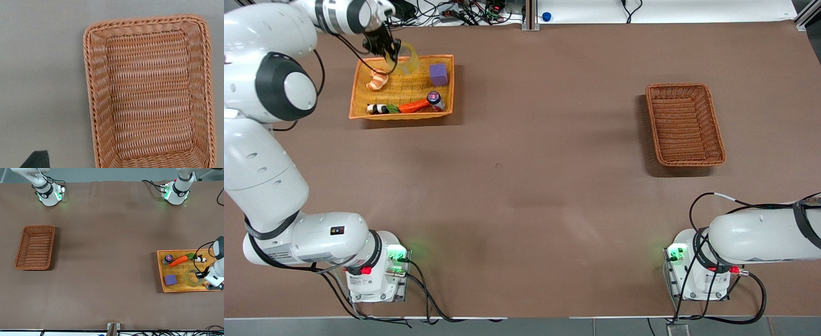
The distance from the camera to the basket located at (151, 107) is 64.7 centimetres.
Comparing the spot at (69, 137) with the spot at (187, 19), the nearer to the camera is the spot at (187, 19).
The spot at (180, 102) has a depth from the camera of 63.7 centimetres.
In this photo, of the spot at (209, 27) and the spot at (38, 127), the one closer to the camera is the spot at (209, 27).
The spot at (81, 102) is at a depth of 66.5 centimetres.
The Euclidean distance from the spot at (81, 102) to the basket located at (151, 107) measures 15.2 centimetres.
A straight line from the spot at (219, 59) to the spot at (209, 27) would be 7.2 centimetres long.
